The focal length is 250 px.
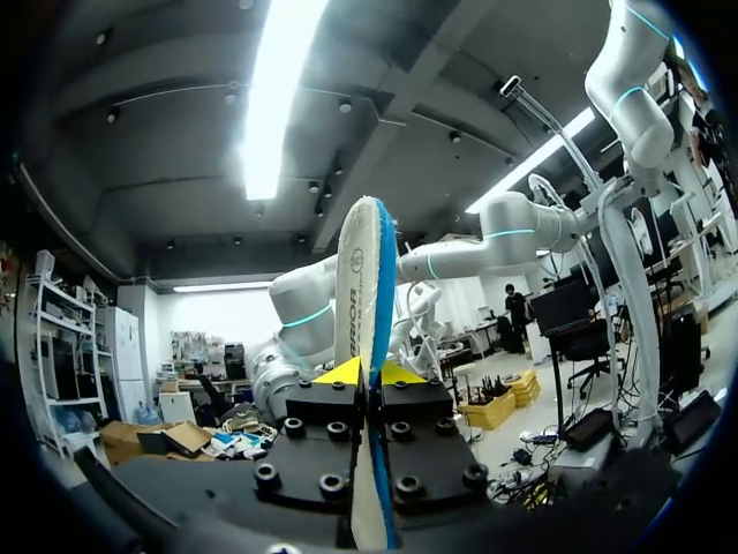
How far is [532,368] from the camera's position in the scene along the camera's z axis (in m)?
2.815

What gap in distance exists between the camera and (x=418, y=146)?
3.045 meters

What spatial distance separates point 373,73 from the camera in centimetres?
160.2

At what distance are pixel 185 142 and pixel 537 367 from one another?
548.5cm

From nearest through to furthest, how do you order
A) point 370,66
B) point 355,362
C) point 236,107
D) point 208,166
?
point 355,362
point 370,66
point 236,107
point 208,166

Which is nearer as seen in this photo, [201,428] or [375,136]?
[201,428]

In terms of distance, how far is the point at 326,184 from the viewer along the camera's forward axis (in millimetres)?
3381

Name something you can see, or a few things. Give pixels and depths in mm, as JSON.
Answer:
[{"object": "insole", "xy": [367, 266], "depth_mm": 112}]

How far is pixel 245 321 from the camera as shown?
13.667 ft

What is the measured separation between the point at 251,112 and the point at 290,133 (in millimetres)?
1285

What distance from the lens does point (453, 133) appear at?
2861mm

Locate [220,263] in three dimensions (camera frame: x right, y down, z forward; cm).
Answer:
(-282.1, -13.3, 395.2)

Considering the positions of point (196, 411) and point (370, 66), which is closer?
point (370, 66)

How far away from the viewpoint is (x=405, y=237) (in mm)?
5582

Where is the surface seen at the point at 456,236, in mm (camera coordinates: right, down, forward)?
(1721, -707, 4719)

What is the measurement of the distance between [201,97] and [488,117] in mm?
3365

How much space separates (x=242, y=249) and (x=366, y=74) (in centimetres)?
377.1

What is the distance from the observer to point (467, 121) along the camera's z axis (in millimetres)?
2506
